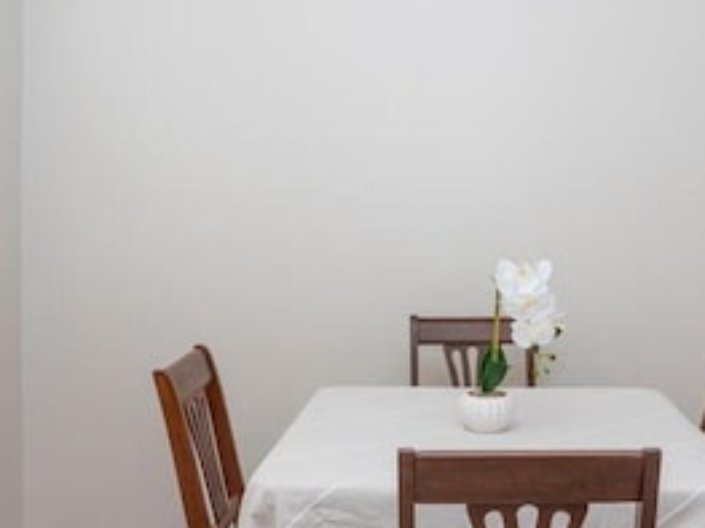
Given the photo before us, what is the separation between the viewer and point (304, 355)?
137 inches

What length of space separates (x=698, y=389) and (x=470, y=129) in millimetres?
1176

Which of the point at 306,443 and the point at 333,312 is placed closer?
the point at 306,443

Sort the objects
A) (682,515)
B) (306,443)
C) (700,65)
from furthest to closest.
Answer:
(700,65) → (306,443) → (682,515)

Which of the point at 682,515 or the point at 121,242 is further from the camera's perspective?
the point at 121,242

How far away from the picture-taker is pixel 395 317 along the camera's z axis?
342cm

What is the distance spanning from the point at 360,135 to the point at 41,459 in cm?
155

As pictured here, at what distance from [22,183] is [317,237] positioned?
1013mm

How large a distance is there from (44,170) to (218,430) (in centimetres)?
144

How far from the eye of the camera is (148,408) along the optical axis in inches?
142

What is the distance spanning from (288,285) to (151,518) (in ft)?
3.02

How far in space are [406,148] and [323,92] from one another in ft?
1.12

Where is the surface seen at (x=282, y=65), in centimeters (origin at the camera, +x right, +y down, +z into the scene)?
(-23, -68, 343)

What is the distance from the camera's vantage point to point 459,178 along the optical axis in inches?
132

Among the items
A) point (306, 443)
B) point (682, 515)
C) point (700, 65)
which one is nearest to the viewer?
point (682, 515)

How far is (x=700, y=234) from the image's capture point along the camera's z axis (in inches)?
128

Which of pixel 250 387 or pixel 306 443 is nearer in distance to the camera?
pixel 306 443

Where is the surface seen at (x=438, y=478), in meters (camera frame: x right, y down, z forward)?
(0.14, 0.33, 1.58)

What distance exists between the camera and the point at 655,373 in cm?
330

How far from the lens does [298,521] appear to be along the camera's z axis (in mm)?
1883

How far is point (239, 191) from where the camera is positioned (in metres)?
3.48

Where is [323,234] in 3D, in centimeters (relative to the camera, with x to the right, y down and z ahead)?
(-9, -10, 344)

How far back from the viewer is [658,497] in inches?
64.3
